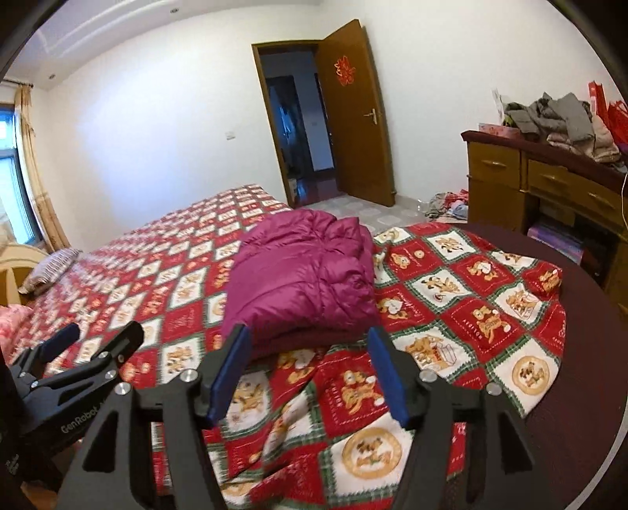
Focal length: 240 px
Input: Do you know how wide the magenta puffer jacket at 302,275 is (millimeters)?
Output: About 212 millimeters.
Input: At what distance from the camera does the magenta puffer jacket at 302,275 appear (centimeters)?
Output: About 27.6 centimeters.
